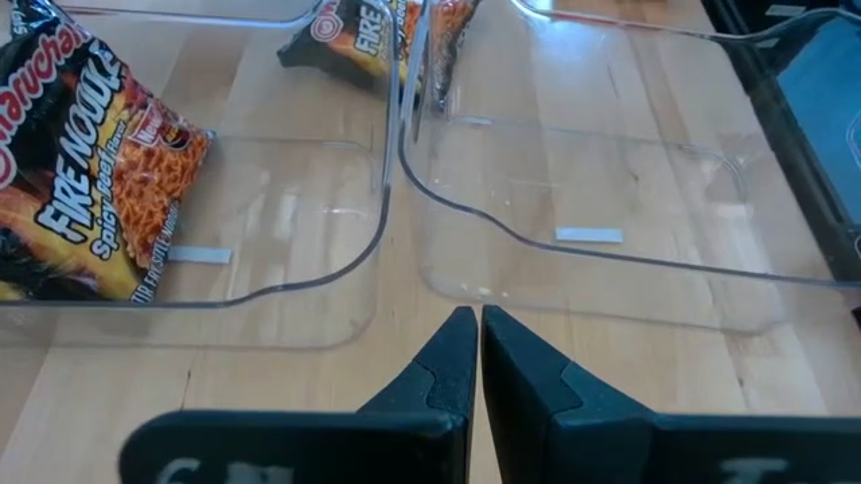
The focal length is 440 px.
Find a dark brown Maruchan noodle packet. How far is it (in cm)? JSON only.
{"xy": [102, 153], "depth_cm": 20.9}
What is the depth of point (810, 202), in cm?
31.5
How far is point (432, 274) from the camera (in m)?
0.265
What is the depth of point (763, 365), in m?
0.255
